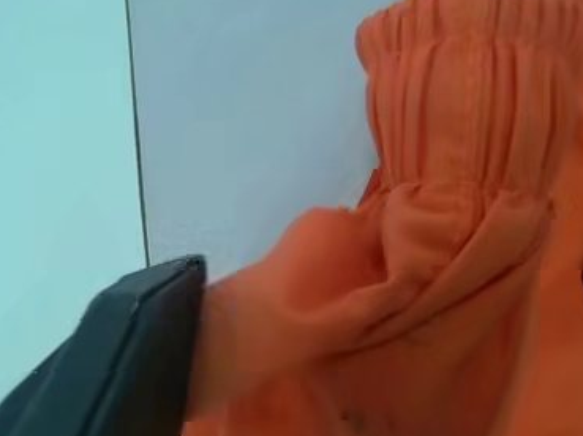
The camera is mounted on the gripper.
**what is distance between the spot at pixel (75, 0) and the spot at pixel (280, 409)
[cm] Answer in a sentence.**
The distance separating the spot at pixel (75, 0) and the spot at pixel (280, 409) is roughly 35.3 cm.

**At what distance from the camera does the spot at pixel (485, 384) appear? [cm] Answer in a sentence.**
In this image, the depth of the spot at pixel (485, 384) is roughly 10.7 cm.

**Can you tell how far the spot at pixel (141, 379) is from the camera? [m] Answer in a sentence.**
Looking through the camera, the spot at pixel (141, 379) is about 0.073 m away.

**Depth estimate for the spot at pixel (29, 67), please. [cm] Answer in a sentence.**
The range from the camera to the spot at pixel (29, 67) is 38.7 cm.

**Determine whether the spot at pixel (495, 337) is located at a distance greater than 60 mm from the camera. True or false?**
true

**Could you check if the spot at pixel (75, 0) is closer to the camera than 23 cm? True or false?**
false

